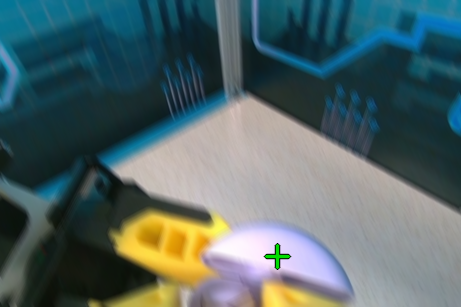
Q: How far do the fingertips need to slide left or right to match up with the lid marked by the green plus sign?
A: right 1.6 centimetres
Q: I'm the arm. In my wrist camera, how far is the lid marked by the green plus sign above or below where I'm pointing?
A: up 1.7 centimetres
